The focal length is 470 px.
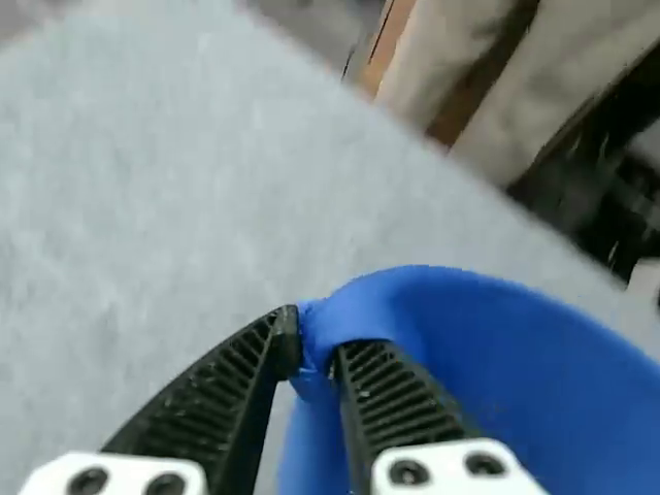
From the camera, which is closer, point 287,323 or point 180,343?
point 287,323

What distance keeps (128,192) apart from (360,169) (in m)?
0.232

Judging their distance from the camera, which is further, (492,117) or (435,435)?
(492,117)

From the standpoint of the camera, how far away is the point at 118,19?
550 mm

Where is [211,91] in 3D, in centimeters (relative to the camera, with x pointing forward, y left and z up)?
(51.9, 11.7, 16.5)

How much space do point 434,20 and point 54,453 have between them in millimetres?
666

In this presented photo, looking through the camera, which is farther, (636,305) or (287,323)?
(636,305)

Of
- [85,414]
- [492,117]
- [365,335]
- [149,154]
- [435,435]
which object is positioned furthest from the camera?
[492,117]

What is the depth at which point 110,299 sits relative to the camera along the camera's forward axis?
388 mm

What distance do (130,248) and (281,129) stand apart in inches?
7.92

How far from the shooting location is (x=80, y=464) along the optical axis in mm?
72

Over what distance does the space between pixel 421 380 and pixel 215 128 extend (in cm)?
44.4

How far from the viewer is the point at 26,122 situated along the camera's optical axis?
461mm

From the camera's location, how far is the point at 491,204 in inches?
19.74

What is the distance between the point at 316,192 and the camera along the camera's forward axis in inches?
18.67

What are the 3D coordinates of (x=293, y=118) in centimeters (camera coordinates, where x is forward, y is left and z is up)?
(51.9, 2.7, 13.6)

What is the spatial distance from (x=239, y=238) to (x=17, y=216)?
19.2 cm

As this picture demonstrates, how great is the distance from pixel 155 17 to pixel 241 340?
562 millimetres

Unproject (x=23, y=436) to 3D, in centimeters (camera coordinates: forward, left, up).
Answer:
(32.8, 20.6, -13.7)

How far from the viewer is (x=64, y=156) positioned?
449mm

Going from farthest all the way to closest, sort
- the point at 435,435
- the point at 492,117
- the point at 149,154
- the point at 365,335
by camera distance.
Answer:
the point at 492,117 → the point at 149,154 → the point at 365,335 → the point at 435,435

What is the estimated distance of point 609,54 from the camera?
57.2 cm

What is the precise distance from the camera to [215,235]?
43.2 cm
